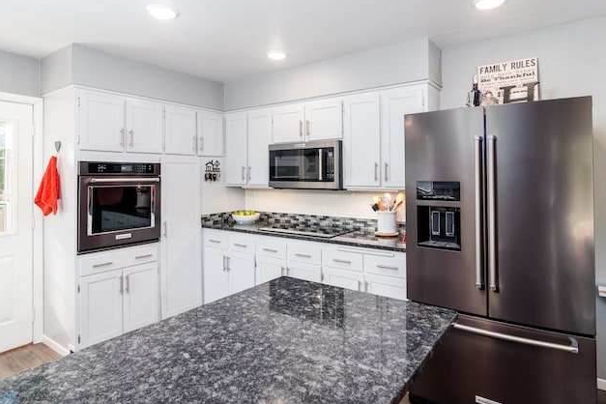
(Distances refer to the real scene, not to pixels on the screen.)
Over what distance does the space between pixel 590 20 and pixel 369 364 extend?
2859mm

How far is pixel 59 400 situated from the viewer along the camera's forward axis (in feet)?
2.87

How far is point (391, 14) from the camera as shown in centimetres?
244

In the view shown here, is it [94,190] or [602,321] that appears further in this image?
[94,190]

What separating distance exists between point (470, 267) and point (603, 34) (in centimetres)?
185

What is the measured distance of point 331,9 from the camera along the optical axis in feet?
7.77

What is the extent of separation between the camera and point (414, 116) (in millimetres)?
2357

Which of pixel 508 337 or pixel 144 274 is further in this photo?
pixel 144 274

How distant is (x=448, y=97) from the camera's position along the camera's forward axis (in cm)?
307

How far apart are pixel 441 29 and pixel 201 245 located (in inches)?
118

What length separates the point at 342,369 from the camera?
1001mm

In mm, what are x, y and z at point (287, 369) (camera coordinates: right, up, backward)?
(-42, -453, -1008)

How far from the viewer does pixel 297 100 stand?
141 inches

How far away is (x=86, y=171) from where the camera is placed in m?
3.00

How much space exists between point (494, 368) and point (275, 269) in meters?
1.89

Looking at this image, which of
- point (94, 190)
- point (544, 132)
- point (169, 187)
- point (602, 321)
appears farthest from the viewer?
point (169, 187)

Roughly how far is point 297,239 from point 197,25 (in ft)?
5.95

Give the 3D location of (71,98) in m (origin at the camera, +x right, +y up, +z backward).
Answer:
(-1.84, 0.83, -2.98)

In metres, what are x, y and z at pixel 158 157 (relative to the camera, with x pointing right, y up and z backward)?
(-1.37, 0.42, -3.53)

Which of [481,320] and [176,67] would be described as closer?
[481,320]

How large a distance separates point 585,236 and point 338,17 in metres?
1.94

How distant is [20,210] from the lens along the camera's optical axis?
10.8 feet

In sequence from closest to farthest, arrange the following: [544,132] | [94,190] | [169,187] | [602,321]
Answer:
[544,132] → [602,321] → [94,190] → [169,187]
